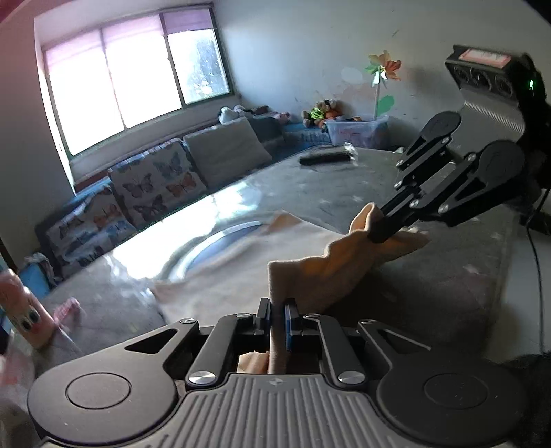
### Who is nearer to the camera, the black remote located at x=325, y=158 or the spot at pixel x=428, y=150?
The spot at pixel x=428, y=150

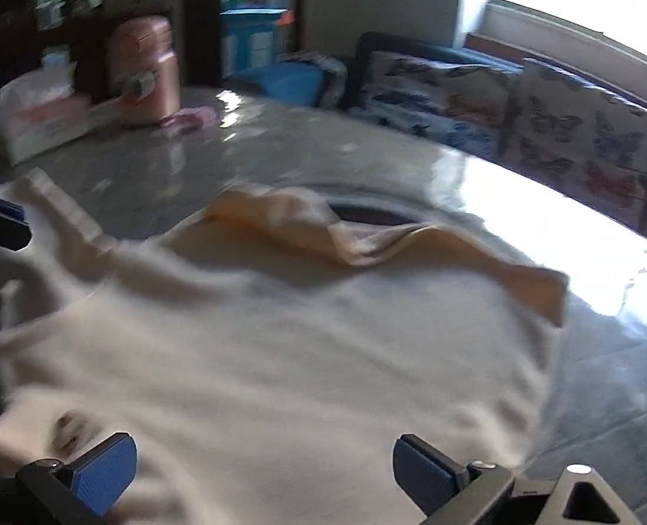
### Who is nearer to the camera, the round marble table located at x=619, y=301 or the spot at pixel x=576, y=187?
The round marble table located at x=619, y=301

